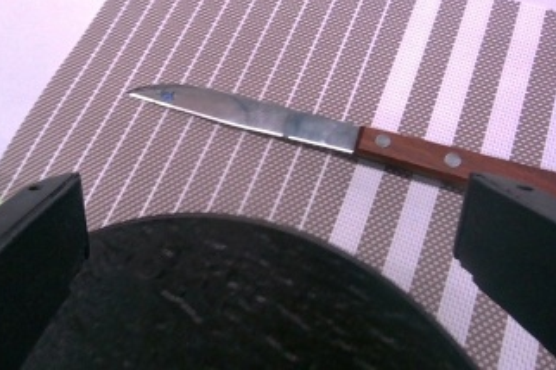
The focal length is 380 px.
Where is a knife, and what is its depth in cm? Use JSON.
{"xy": [444, 163], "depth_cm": 14.5}
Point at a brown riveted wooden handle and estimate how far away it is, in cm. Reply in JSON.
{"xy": [411, 153], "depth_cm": 14.7}
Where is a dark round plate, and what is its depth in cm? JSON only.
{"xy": [208, 291], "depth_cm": 13.1}
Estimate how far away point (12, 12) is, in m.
0.207
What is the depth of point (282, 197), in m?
0.156
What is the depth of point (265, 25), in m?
0.187
